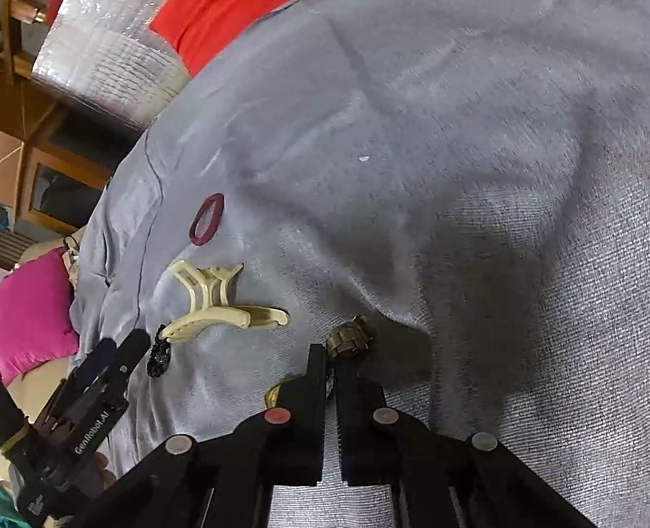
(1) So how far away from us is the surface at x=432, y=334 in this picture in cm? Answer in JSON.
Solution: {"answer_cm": 11.3}
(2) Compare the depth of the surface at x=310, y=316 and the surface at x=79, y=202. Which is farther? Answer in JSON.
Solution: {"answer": "surface at x=79, y=202"}
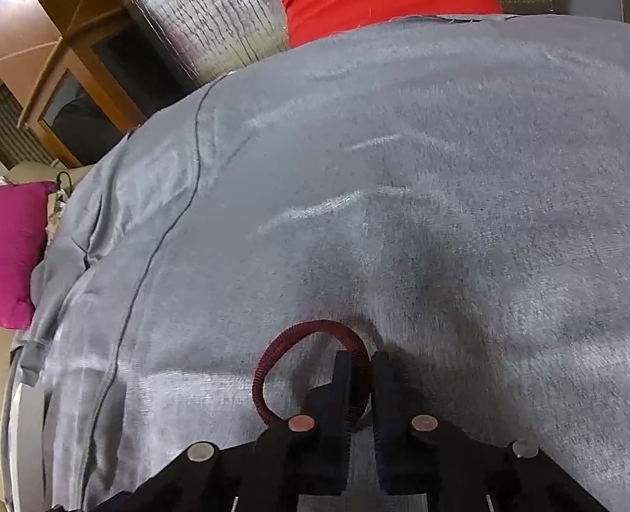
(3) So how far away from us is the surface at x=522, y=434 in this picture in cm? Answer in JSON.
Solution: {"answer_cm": 7.9}
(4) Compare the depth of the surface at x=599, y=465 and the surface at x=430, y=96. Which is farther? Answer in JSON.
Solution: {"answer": "surface at x=430, y=96"}
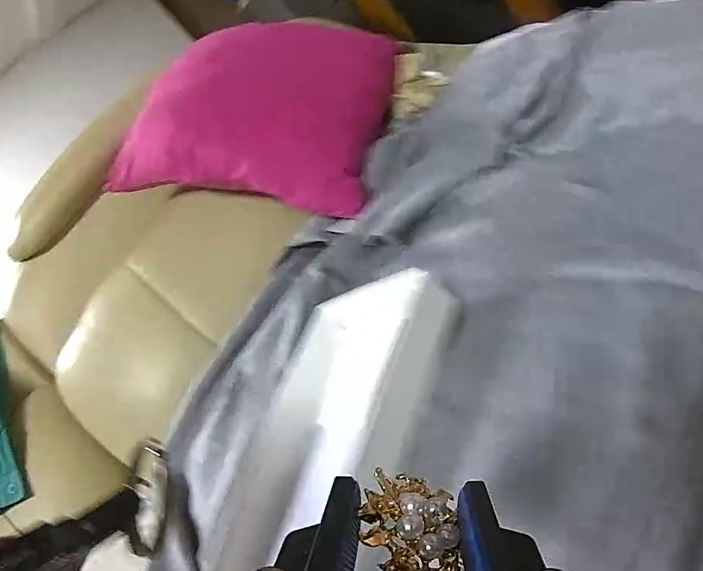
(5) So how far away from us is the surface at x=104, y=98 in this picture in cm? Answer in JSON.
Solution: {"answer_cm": 348.6}
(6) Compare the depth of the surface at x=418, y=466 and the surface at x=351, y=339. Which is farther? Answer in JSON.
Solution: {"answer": "surface at x=351, y=339"}
